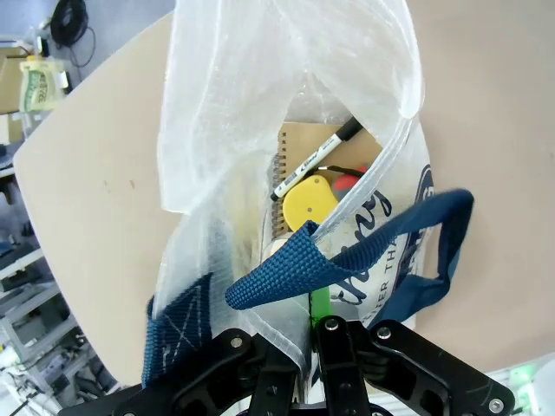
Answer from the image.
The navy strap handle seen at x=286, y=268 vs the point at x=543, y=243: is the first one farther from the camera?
no
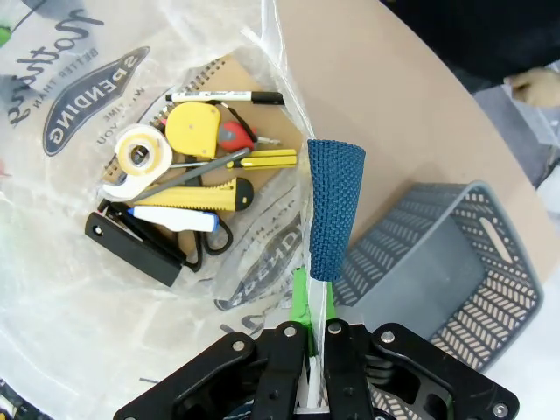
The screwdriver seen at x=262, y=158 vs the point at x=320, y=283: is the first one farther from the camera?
yes
